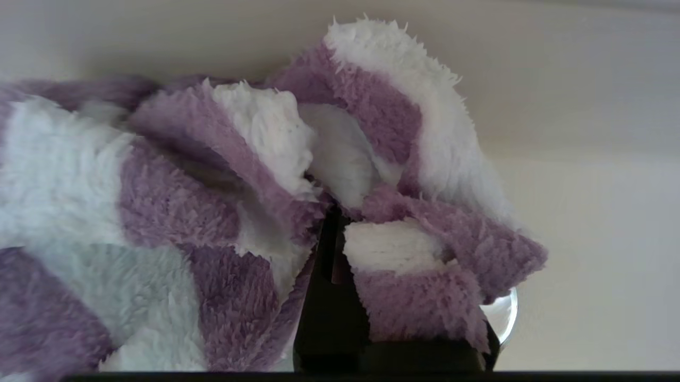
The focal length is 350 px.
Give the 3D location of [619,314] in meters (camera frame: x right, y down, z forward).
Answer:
(0.141, 0.060, 0.174)

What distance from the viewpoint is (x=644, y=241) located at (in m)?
0.167

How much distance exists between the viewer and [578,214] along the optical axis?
6.55 inches

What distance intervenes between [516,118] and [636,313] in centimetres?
12.2

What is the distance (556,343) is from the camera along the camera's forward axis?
0.570ft

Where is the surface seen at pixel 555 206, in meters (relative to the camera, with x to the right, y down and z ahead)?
(0.105, 0.005, 0.167)

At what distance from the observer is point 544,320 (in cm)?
17.3

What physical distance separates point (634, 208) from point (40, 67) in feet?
0.911

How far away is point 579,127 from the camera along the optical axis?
0.500 feet

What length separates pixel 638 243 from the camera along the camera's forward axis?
167 millimetres

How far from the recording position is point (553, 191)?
0.547 feet

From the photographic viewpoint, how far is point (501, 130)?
0.158 metres

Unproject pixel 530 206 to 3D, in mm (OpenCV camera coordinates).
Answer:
(93, 5, 169)

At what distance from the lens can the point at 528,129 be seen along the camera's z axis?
0.156 m

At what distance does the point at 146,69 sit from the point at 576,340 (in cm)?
24.4

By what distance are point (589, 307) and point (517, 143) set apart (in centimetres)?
9.2

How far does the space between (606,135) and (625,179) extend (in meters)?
0.026

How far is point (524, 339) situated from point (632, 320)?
57 millimetres
